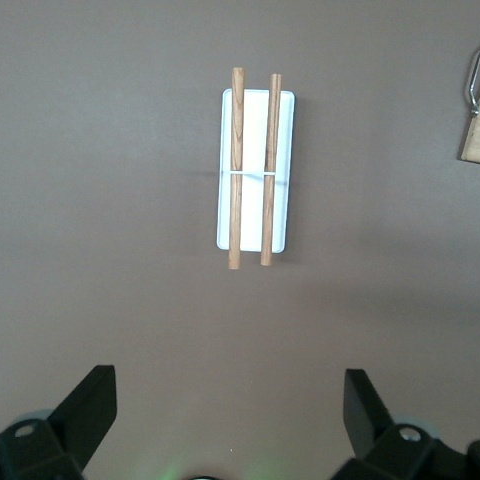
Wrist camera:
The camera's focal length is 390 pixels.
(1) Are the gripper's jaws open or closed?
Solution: Wide open
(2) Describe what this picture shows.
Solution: Two wooden sticks lie lengthwise across a white rectangular tray-like object on a plain grey-brown surface, with black gripper fingers at the bottom and part of a wooden object with a metal loop at the right edge.
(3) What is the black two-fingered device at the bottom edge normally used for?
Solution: It is used for grasping and holding objects.
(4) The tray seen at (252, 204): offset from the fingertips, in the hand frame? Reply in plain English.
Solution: Head 0.6 cm right, 8.5 cm up and 42.5 cm forward.
